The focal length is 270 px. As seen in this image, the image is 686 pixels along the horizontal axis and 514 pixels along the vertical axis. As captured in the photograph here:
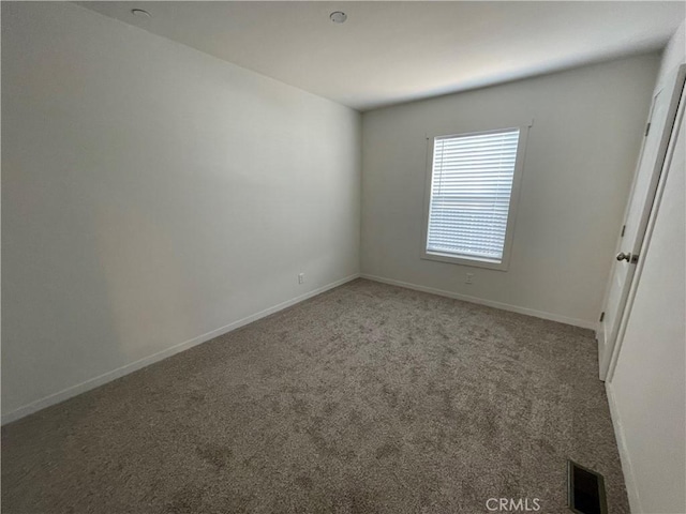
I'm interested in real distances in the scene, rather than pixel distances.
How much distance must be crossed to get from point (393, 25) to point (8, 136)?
2324 millimetres

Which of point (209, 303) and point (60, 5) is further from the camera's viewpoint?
point (209, 303)

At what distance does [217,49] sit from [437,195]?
8.91 ft

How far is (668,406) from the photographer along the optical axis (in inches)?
41.7

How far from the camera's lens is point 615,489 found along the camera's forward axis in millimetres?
1257

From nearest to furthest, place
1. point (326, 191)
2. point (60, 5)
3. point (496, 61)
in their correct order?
point (60, 5) < point (496, 61) < point (326, 191)

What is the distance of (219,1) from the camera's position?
158 cm

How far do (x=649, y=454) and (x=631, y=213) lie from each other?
1.84 metres

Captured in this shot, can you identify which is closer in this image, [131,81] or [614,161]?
[131,81]

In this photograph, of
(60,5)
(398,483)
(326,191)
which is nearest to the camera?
(398,483)

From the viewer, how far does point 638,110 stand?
228 centimetres

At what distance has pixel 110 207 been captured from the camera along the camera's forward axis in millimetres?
1881

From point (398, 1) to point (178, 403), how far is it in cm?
282

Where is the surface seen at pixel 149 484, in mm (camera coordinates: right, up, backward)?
(-920, -1083, -1306)

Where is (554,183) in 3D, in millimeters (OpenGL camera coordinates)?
(2080, 722, -2699)

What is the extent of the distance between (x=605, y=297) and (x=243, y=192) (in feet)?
11.7

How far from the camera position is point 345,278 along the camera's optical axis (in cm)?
421

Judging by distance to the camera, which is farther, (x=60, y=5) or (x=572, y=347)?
(x=572, y=347)

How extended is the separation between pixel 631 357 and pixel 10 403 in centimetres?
363

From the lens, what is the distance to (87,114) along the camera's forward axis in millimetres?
1723

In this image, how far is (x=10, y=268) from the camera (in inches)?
61.5

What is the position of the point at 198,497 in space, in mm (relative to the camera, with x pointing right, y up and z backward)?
(-655, -1093, -1248)

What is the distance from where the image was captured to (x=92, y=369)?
1941mm
